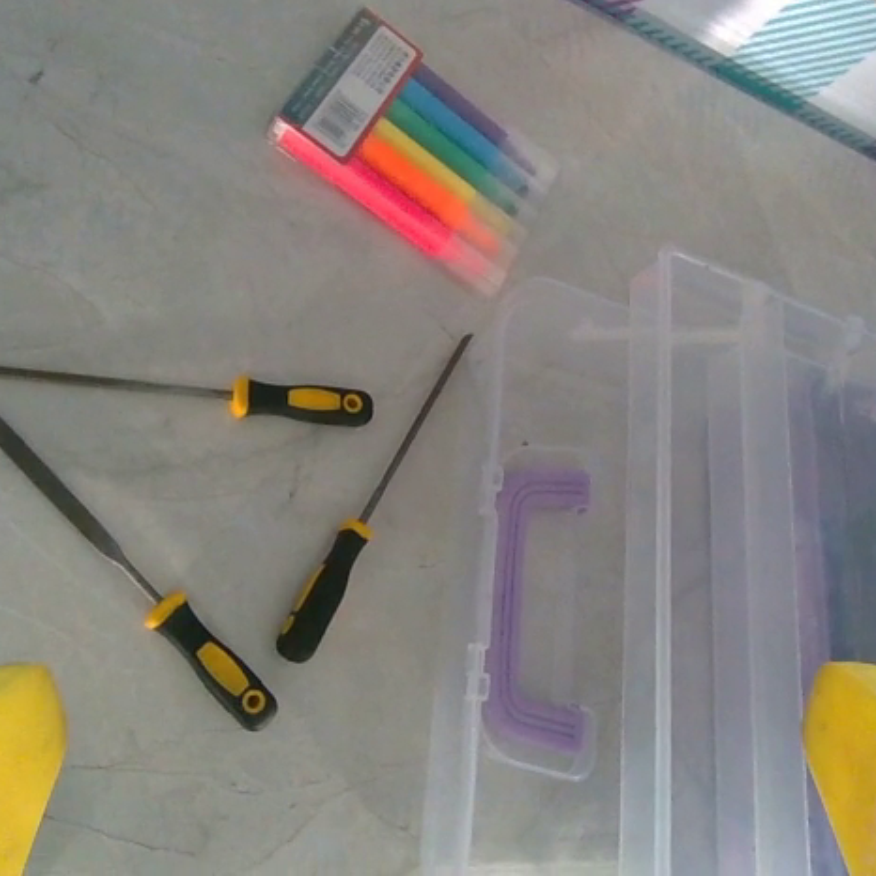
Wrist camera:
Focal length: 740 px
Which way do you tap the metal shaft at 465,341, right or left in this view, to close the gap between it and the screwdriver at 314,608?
left
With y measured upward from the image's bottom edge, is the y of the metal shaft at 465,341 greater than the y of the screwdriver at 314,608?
yes
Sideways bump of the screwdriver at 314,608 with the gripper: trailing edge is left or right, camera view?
right
